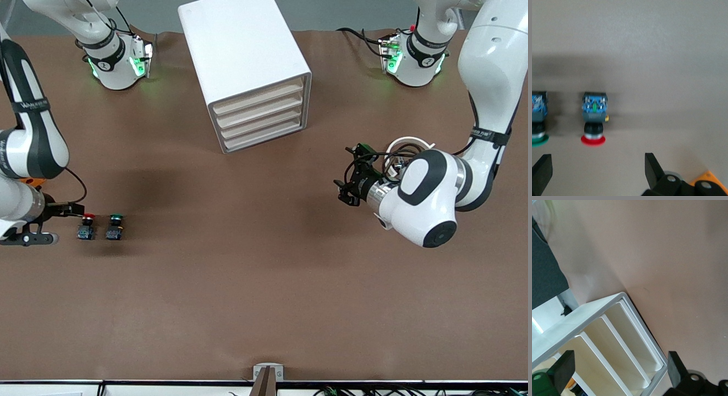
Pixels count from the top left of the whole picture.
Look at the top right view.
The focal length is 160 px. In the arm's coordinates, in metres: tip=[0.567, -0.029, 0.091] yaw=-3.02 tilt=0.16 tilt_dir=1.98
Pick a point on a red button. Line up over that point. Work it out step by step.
Red button: pixel (593, 141)
Going straight down, the gripper lands at: (598, 125)
Error right in the image ~ -0.009 m
Error up in the image ~ -0.027 m
Image right, in the arm's axes = (cos(yaw), sin(yaw)) = (cos(-3.02), sin(-3.02)) = (-0.993, -0.121)
Image up, in the arm's axes = (-sin(yaw), cos(yaw)) = (0.121, -0.993)
Move = error right * image right + error up * image up = -0.009 * (-0.993, -0.121) + (-0.027) * (0.121, -0.993) = (0.006, 0.028) m
Goal = tip + move = (0.567, -0.029) + (0.006, 0.028) = (0.573, -0.001) m
Distance to move = sqrt(0.006**2 + 0.028**2) = 0.029 m
Lined up before the move (within 0.02 m)? 0.029 >= 0.02, so no
